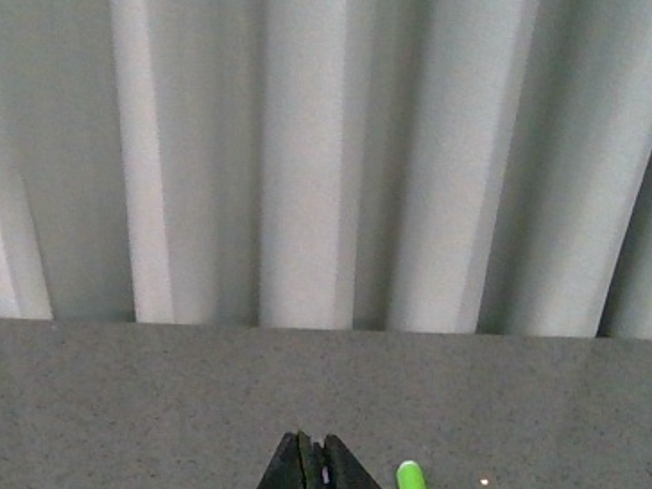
> The spot at pixel <421, 357> — depth?
A: 14 centimeters
B: 28 centimeters
C: 57 centimeters
D: 7 centimeters
C: 57 centimeters
> How far does the camera sit from the spot at pixel <180, 219>?
A: 55 centimeters
B: 78 centimeters
C: 111 centimeters
A: 55 centimeters
> What distance separates the spot at pixel <180, 219> from the spot at pixel <421, 357>?
A: 32 centimeters
B: 47 centimeters
C: 69 centimeters
D: 22 centimeters
D: 22 centimeters
> The spot at pixel <24, 205> is less than 20 centimeters from camera, true?
A: No
B: Yes
A: No
